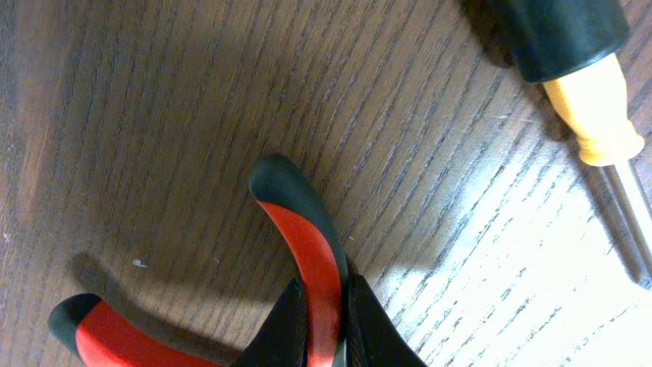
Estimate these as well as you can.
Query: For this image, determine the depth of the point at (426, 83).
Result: That's 7.9 centimeters.
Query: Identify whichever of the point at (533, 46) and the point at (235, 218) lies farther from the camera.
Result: The point at (235, 218), it's more distant.
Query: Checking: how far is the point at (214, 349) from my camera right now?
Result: The point at (214, 349) sits about 10.9 centimeters away.
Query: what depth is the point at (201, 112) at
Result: Estimated at 8.6 centimeters.
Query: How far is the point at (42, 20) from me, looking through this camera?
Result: That's 8.3 centimeters.
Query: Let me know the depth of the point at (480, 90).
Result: 7.8 centimeters.
